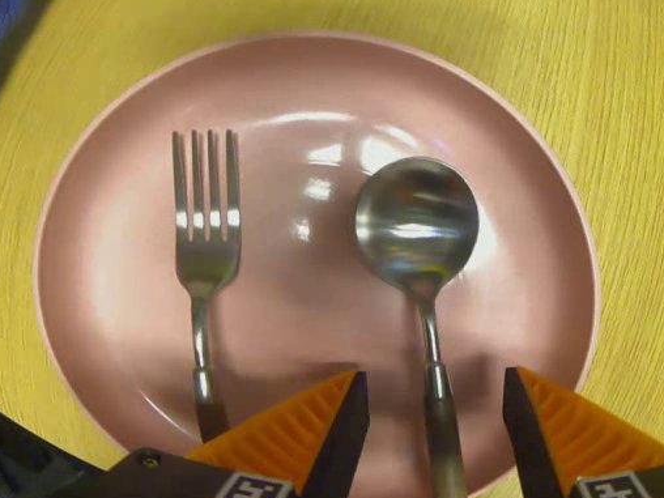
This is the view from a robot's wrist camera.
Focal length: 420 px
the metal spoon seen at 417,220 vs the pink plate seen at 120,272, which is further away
pink plate
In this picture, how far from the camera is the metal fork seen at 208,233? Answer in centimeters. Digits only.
15.5
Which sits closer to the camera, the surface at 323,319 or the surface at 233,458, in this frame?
surface at 233,458
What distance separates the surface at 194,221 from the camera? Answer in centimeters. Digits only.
15.4
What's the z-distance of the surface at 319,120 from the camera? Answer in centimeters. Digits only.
14.9
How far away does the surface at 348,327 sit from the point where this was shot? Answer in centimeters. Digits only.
16.1
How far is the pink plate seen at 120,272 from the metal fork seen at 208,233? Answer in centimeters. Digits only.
4.5
